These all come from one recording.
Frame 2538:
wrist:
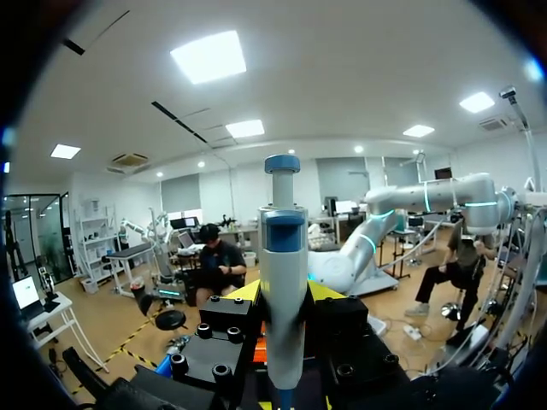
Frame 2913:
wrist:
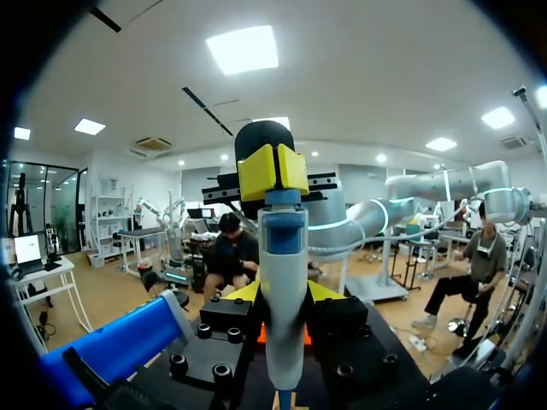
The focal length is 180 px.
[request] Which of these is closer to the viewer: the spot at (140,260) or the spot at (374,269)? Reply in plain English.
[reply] Looks like the spot at (140,260).
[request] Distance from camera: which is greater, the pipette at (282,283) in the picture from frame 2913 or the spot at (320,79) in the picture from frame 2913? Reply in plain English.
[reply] It would be the spot at (320,79) in the picture from frame 2913.
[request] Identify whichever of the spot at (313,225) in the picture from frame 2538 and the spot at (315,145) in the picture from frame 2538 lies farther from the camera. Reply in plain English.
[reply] The spot at (315,145) in the picture from frame 2538 is the more distant one.
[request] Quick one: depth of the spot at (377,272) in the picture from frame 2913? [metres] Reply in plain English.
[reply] About 2.90 m.
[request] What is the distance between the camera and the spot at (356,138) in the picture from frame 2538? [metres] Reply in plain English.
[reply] Close to 3.66 m.
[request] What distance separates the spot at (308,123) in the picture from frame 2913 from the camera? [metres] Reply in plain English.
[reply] Around 2.90 m.
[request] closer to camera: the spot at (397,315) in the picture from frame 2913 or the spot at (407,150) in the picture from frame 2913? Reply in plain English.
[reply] The spot at (397,315) in the picture from frame 2913 is closest.
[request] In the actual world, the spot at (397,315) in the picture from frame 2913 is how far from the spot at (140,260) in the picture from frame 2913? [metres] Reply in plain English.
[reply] Around 3.64 m.
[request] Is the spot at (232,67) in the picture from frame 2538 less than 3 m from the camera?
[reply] yes
